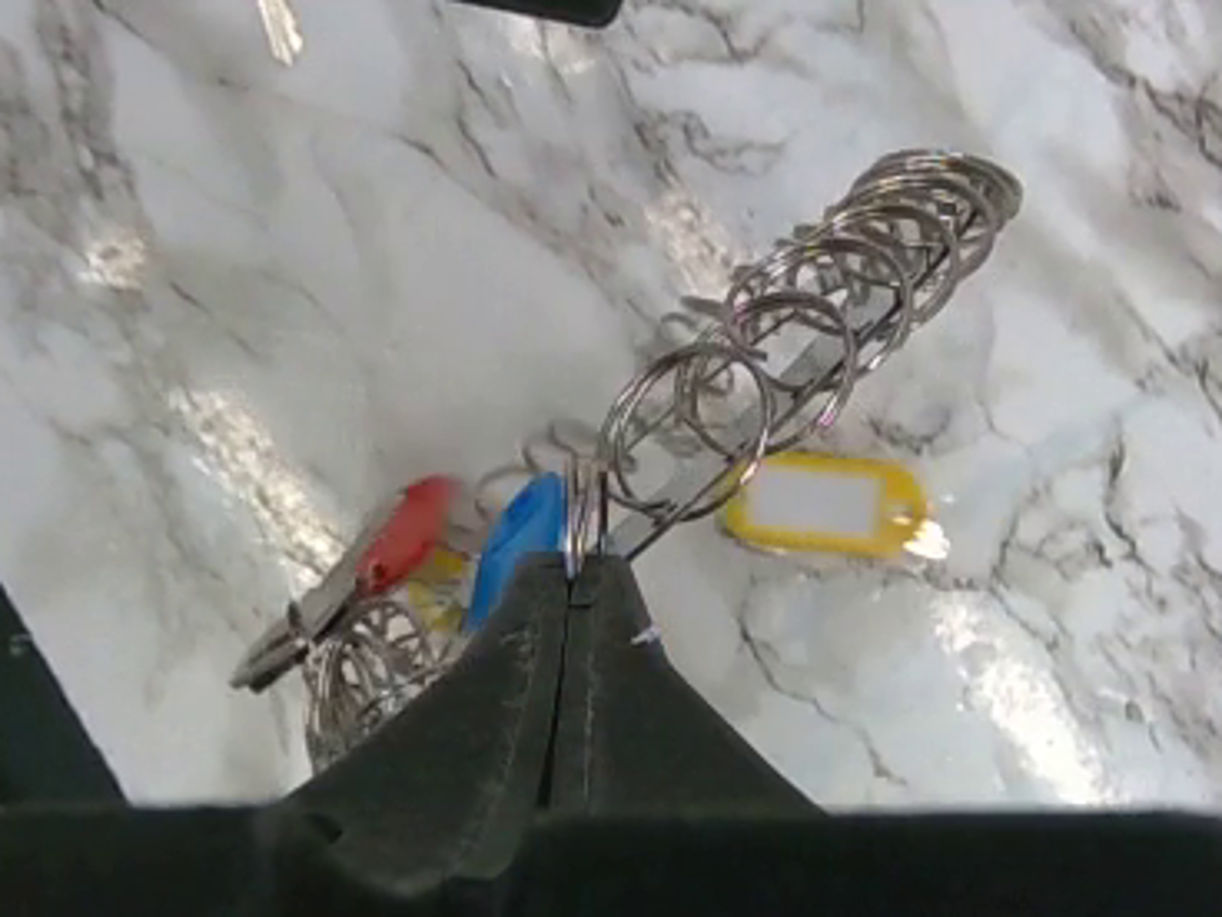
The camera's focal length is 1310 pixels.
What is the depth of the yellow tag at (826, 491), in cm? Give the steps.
Real size: about 2.2 cm
Edges: (822, 549), (829, 457)
Size in the image = sqrt((829 - 822)^2 + (549 - 457)^2) = 92 px
Distance = focal length * real size / size in the image = 1310 * 2.2 / 92 = 31.3 cm
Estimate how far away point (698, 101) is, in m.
0.318
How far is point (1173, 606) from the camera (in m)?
0.303
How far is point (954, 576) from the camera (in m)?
0.308
